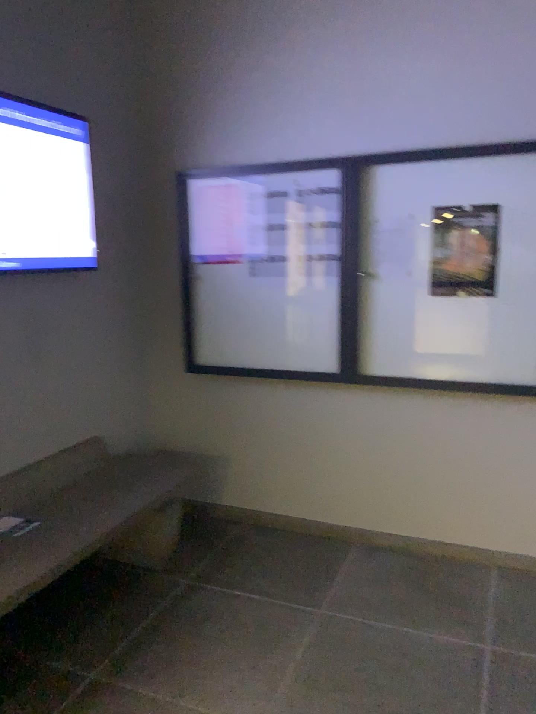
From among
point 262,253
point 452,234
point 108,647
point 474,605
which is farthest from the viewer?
point 262,253

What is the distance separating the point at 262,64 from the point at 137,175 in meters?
0.91

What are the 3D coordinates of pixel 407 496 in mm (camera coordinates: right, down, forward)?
(730, 765, 3076)

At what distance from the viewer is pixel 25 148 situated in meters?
2.48

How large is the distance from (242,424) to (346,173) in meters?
1.48

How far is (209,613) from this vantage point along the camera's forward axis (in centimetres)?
256

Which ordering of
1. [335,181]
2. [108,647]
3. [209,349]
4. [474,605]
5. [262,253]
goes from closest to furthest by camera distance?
[108,647] → [474,605] → [335,181] → [262,253] → [209,349]

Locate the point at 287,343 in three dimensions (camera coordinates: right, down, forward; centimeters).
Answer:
(11, -3, 322)

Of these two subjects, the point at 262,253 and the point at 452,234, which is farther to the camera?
the point at 262,253

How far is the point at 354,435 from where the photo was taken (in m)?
3.14

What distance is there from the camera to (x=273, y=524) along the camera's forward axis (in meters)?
3.37

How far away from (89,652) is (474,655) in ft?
4.88

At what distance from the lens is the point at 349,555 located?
9.98ft

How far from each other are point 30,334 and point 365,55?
204cm

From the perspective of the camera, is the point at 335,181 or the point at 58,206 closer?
the point at 58,206

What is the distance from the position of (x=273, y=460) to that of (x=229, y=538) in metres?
0.49

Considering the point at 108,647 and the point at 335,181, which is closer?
the point at 108,647

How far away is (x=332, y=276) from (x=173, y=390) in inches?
47.4

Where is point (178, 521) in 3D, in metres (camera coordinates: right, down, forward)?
(-0.47, 0.92, 3.15)

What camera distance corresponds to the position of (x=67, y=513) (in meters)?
2.55

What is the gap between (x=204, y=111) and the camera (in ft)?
10.5

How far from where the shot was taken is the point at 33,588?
202cm

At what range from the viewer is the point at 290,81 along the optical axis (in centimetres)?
299
